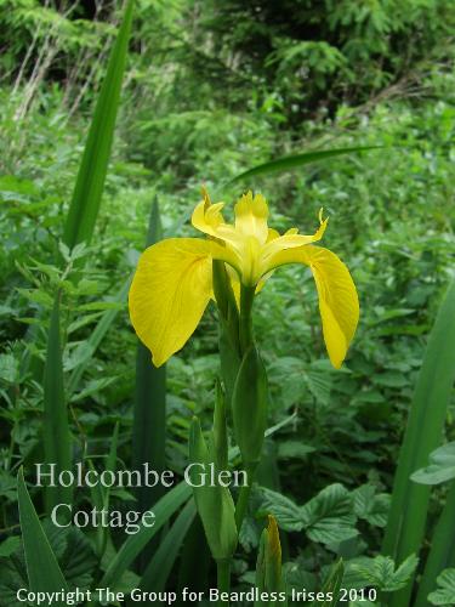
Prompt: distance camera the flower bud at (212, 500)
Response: It's 47.0 cm away.

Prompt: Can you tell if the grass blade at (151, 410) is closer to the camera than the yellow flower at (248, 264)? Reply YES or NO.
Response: NO

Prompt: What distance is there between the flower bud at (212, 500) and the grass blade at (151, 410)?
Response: ~14.3 cm

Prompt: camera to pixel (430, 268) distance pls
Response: Estimated at 78.3 cm.

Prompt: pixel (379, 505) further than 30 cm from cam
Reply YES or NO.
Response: YES

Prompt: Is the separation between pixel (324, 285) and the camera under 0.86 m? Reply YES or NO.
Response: YES

